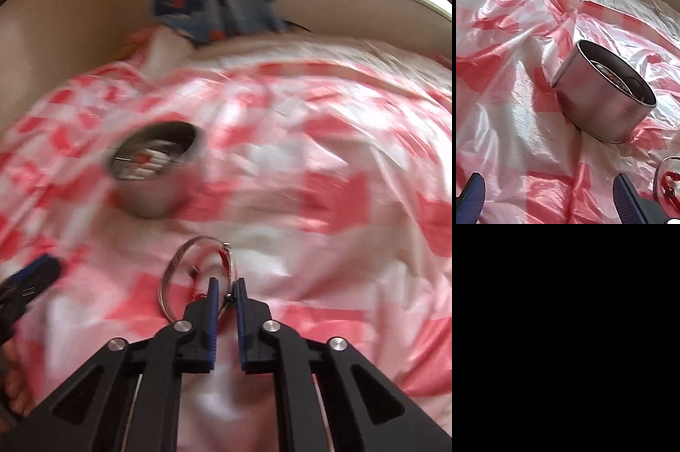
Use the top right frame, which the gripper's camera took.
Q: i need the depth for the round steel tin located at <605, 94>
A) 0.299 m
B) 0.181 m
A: B
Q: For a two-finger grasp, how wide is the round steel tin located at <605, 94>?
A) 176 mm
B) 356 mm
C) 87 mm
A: C
